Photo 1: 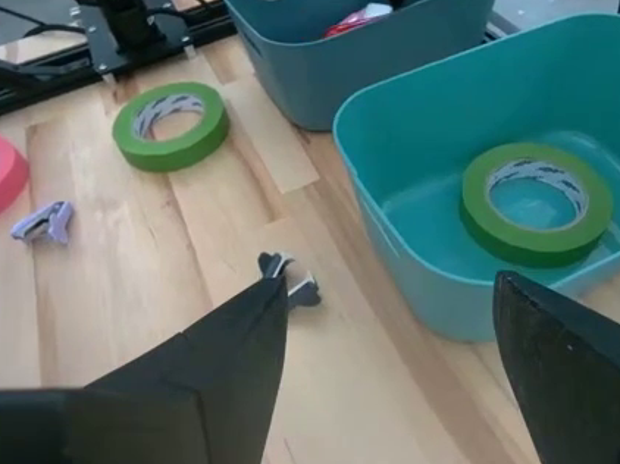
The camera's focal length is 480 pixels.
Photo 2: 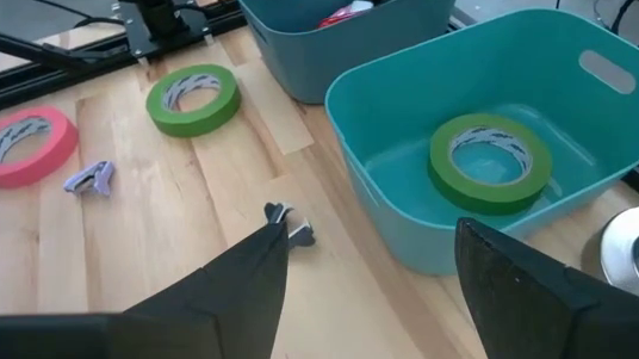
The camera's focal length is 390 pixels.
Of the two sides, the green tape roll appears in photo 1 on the right.
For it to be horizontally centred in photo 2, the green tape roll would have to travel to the left.
